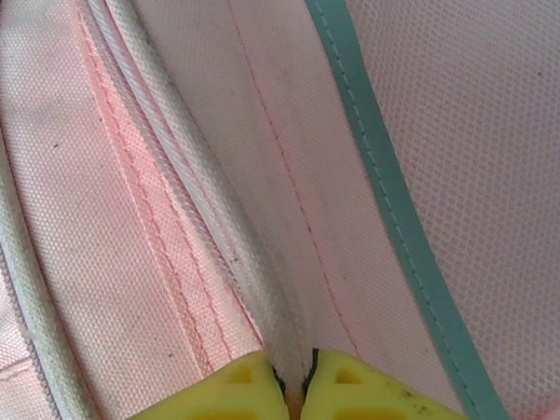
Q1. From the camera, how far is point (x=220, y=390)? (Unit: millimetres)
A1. 75 mm

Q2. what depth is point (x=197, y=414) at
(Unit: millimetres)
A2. 71 mm

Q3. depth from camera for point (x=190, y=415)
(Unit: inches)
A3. 3 in

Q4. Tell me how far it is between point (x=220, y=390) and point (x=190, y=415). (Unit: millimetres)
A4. 7 mm

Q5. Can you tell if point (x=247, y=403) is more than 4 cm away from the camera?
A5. Yes

